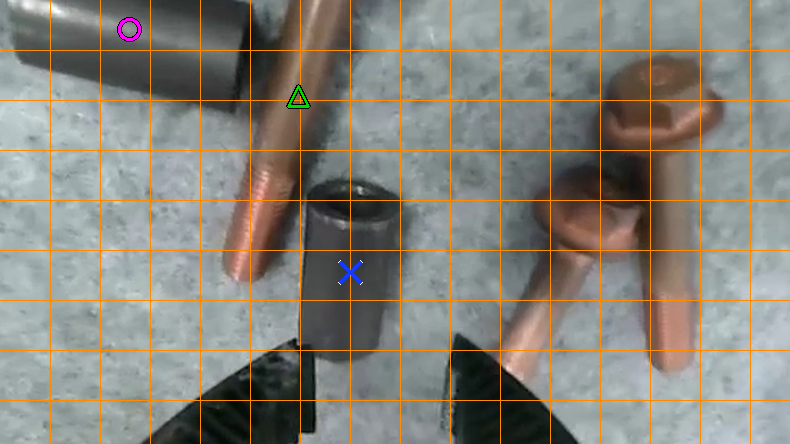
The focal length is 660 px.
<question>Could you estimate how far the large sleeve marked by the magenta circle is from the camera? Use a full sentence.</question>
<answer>In camera coordinates, the large sleeve marked by the magenta circle has a depth of 10.1 centimeters.</answer>
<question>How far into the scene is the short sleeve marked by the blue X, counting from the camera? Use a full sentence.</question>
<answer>Looking through the camera, the short sleeve marked by the blue X is about 13.0 centimeters away.</answer>
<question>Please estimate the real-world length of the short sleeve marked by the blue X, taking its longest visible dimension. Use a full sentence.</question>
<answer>The true length of the short sleeve marked by the blue X, not its pixel size, is 4.0 centimeters.</answer>
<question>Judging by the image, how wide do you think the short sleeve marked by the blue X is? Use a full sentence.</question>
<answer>A gripper closing on the short sleeve marked by the blue X needs an opening of about 2.0 centimeters.</answer>
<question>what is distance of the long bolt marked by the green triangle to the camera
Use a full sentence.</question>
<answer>From where the picture was taken, the long bolt marked by the green triangle is about 11.0 centimeters away.</answer>
